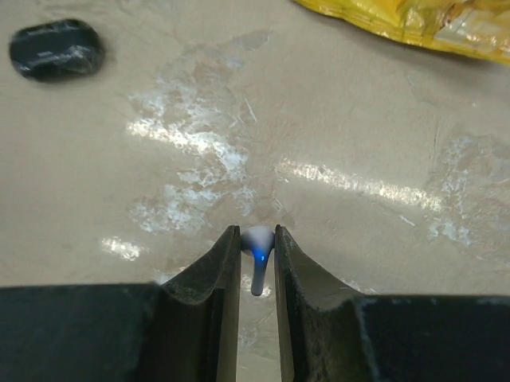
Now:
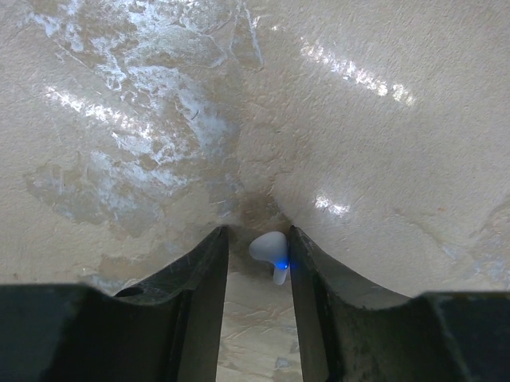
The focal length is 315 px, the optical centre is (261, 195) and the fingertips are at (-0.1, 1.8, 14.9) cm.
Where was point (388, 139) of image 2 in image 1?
[337, 149]
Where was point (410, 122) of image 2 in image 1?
[348, 138]
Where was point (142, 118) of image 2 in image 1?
[194, 161]
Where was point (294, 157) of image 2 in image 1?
[284, 169]
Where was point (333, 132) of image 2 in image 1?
[303, 151]
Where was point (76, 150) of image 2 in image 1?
[157, 186]
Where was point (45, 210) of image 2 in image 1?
[135, 228]
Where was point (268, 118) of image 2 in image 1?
[264, 149]
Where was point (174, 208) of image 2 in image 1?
[214, 215]
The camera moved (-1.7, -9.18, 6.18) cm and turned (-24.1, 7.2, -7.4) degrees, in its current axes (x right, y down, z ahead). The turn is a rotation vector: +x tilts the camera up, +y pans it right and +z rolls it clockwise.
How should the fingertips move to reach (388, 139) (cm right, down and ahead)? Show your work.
In image 1: (337, 149)
Lens distortion: small
With the camera's turn undone = (337, 149) rotated by (24.1, -7.2, 7.4) degrees = (320, 9)
Shift in y = 9 - 139 = -130 px
Pixels from centre = 9 - 195 = -186 px
Depth = (focal length * move down - pixels from centre * move ahead) / shift = (315 * (-9.18) - (-186) * 6.18) / (-130) = (-2891.7 - (-1149.48)) / (-130) = -1742.22 / (-130) = 13.4 cm
Right of the camera = (x - centre x) * depth / focal length = (388 - 261) * 13.4 / 315 = 5.4 cm
Down from the camera = (y - centre y) * depth / focal length = (139 - 195) * 13.4 / 315 = -2.4 cm
From the fingertips = (right, down, depth) - fingertips = (5.4, -2.4, 13.4) - (-0.1, 1.8, 14.9) = (5.5, -4.2, -1.5) cm
Between the fingers? no
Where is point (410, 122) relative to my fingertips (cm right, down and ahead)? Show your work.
In image 1: (348, 138)
Lens distortion: small
With the camera's turn undone = (348, 138) rotated by (24.1, -7.2, 7.4) degrees = (335, -3)
Shift in y = -3 - 122 = -125 px
Pixels from centre = -3 - 195 = -198 px
Depth = (focal length * move down - pixels from centre * move ahead) / shift = (315 * (-9.18) - (-198) * 6.18) / (-125) = (-2891.7 - (-1223.64)) / (-125) = -1668.06 / (-125) = 13.3 cm
Right of the camera = (x - centre x) * depth / focal length = (410 - 261) * 13.3 / 315 = 6.3 cm
Down from the camera = (y - centre y) * depth / focal length = (122 - 195) * 13.3 / 315 = -3.1 cm
From the fingertips = (right, down, depth) - fingertips = (6.3, -3.1, 13.3) - (-0.1, 1.8, 14.9) = (6.4, -4.9, -1.6) cm
Between the fingers? no
